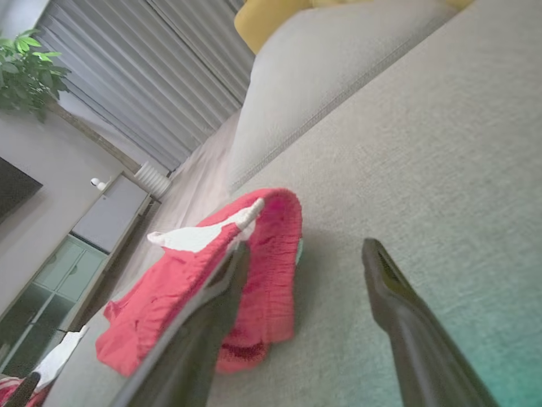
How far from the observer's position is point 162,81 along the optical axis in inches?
138.23

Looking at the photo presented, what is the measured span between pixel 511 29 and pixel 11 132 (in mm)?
3621

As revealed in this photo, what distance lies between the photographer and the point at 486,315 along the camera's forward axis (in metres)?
0.094

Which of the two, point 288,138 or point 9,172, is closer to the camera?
point 288,138

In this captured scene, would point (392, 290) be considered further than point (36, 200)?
No

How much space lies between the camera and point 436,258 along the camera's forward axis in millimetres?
120

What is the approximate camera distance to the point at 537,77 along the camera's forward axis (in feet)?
0.472

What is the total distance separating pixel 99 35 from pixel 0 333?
304.2 centimetres

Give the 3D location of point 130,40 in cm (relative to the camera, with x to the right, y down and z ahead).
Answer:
(-151.3, -175.9, 329.4)

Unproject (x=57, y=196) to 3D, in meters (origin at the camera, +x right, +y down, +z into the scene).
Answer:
(-1.904, -0.057, 2.676)

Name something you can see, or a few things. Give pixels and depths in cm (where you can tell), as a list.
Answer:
- cabinet (65, 265): 204.3 cm
- garment (193, 283)

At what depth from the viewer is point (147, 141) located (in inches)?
153.93

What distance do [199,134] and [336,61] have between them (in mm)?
3525

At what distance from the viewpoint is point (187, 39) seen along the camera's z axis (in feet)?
10.726

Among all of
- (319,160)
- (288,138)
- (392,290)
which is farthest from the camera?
(288,138)

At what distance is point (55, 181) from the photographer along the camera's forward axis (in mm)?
2750

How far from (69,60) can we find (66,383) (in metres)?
4.053

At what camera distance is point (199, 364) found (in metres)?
0.066
